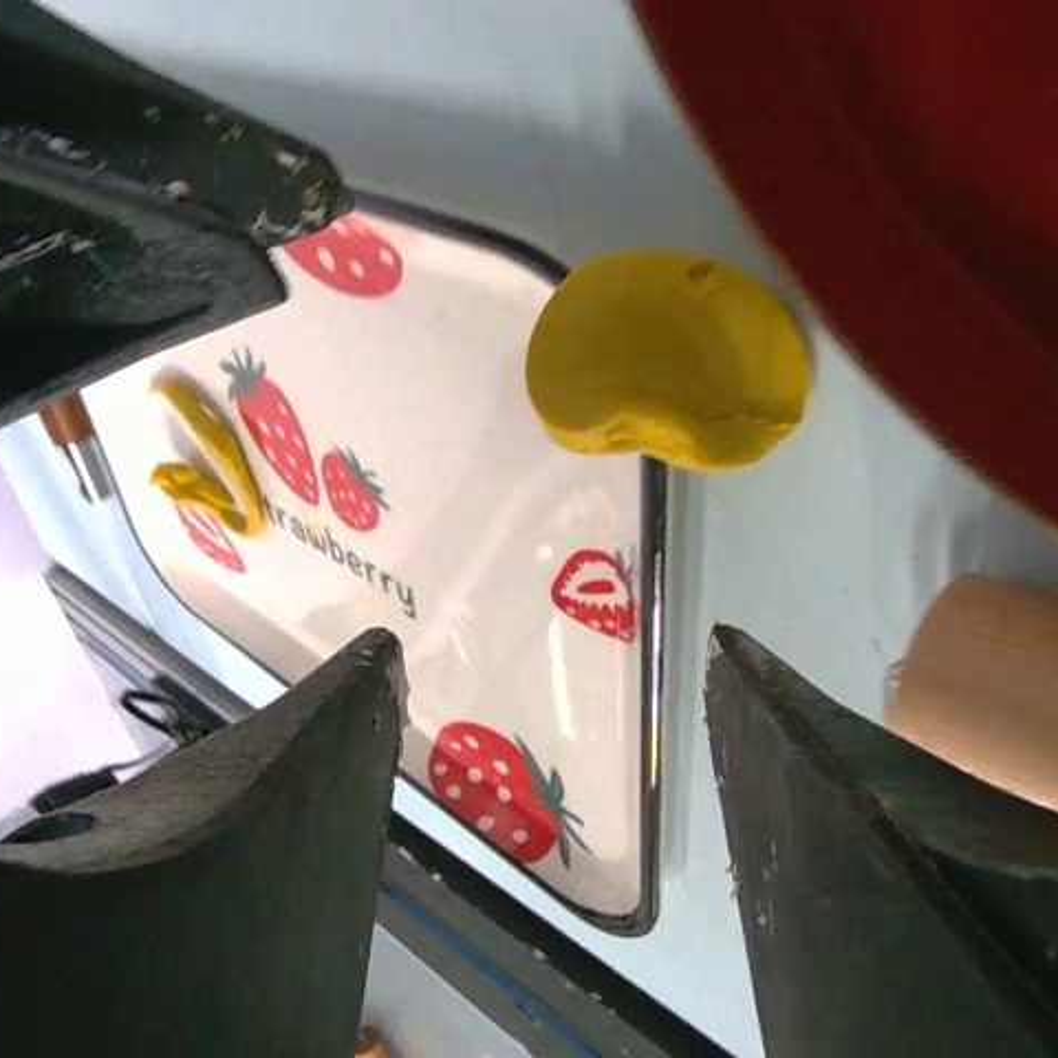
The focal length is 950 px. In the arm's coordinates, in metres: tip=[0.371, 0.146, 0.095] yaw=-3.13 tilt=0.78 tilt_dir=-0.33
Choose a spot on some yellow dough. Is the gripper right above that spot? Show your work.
Yellow dough: pixel (668, 373)
Where the gripper would land: (821, 441)
Offset right in the picture ≈ -0.023 m
Offset up in the picture ≈ 0.016 m
Picture right, in the arm's axes = (cos(yaw), sin(yaw)) = (cos(-3.13), sin(-3.13)) = (-1.000, -0.012)
Picture up, in the arm's axes = (-sin(yaw), cos(yaw)) = (0.012, -1.000)
Move = offset right × picture right + offset up × picture up = -0.023 × (-1.000, -0.012) + 0.016 × (0.012, -1.000) = (0.023, -0.016) m
New position = tip + move = (0.371, 0.146) + (0.023, -0.016) = (0.394, 0.130) m
Distance to move = √(0.023² + (-0.016)²) = 0.028 m
Lined up (within 0.02 m)? 0.028 ≥ 0.02, so no
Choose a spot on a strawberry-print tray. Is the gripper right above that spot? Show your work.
Strawberry-print tray: pixel (455, 534)
Where the gripper would land: (821, 441)
Offset right in the picture ≈ -0.120 m
Offset up in the picture ≈ -0.087 m
Picture right, in the arm's axes = (cos(yaw), sin(yaw)) = (cos(-3.13), sin(-3.13)) = (-1.000, -0.012)
Picture up, in the arm's axes = (-sin(yaw), cos(yaw)) = (0.012, -1.000)
Move = offset right × picture right + offset up × picture up = -0.120 × (-1.000, -0.012) + (-0.087) × (0.012, -1.000) = (0.119, 0.088) m
New position = tip + move = (0.371, 0.146) + (0.119, 0.088) = (0.490, 0.234) m
Distance to move = √(0.119² + 0.088²) = 0.148 m
Lined up (within 0.02 m)? 0.148 ≥ 0.02, so no
